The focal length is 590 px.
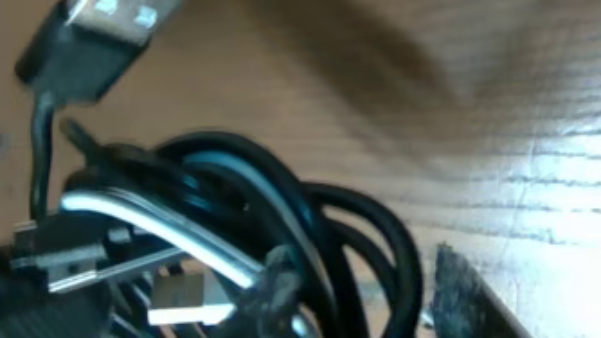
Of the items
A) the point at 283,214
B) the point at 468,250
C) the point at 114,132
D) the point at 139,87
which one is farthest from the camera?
the point at 114,132

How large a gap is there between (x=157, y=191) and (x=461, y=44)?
0.096 meters

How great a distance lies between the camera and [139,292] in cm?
15.0

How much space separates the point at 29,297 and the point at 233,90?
0.116 m

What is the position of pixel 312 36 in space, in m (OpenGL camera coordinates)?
(0.004, 0.046, -0.198)

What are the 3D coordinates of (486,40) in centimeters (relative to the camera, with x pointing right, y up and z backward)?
(5.3, 3.7, -16.1)

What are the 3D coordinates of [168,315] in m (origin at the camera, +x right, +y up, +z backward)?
(-0.031, -0.035, -0.149)

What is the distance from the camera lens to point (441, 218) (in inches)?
7.60

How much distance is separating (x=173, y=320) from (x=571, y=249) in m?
0.113

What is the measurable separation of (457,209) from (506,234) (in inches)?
0.67

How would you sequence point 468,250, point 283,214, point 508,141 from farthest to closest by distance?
point 468,250 → point 508,141 → point 283,214

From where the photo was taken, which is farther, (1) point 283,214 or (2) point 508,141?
(2) point 508,141

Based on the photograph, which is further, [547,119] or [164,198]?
[547,119]

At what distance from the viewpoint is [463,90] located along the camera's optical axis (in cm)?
17.1

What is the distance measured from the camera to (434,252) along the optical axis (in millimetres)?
200

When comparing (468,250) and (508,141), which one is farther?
(468,250)

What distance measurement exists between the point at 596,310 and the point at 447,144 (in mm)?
66

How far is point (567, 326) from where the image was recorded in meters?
0.179

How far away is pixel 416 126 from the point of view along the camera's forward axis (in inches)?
7.31

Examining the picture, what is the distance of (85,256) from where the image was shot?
0.448 ft

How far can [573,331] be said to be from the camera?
179mm

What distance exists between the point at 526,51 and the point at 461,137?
34mm

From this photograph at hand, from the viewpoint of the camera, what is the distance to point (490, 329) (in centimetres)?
7.4
